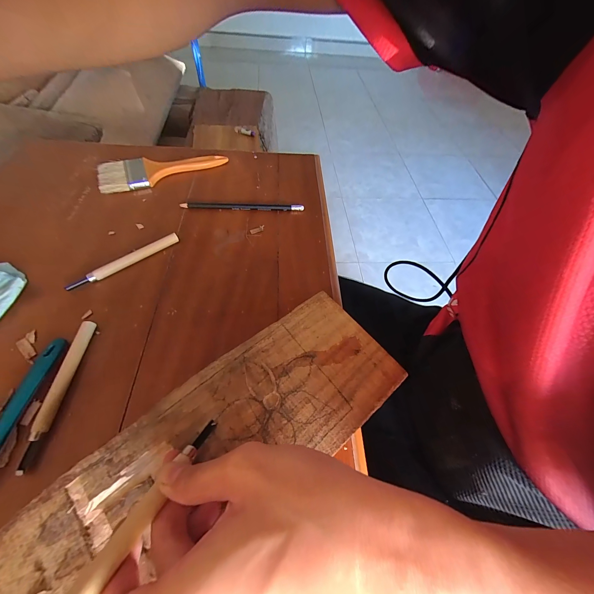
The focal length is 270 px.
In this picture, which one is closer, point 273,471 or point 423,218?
point 273,471

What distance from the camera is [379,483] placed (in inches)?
4.85

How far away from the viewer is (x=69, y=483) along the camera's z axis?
173 mm

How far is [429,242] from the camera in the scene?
4.484 feet

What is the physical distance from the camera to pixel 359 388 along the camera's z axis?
22.1 cm

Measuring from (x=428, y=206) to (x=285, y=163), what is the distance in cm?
136.5

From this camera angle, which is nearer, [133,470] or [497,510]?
[133,470]

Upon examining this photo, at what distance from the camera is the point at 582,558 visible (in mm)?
117

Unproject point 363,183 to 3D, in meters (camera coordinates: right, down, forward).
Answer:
(0.411, -0.703, 1.643)

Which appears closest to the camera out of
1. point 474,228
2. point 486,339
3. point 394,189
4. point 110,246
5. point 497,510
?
point 486,339

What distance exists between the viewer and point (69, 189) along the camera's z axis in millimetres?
397

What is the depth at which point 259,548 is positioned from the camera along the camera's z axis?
0.333ft

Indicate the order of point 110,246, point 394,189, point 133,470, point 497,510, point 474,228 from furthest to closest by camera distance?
point 394,189 → point 474,228 → point 110,246 → point 497,510 → point 133,470

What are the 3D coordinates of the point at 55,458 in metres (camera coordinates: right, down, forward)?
(-0.195, 0.130, 0.214)

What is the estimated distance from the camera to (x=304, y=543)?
0.335 ft

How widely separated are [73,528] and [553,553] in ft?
0.836

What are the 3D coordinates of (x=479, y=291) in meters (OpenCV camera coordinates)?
(0.178, -0.005, 0.259)

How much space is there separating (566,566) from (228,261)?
336mm

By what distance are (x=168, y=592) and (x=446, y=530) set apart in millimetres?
110

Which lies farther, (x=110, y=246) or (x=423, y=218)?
(x=423, y=218)

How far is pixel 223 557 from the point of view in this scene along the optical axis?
3.94 inches

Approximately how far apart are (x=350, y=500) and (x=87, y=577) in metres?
0.123

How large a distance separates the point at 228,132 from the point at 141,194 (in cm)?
75.1
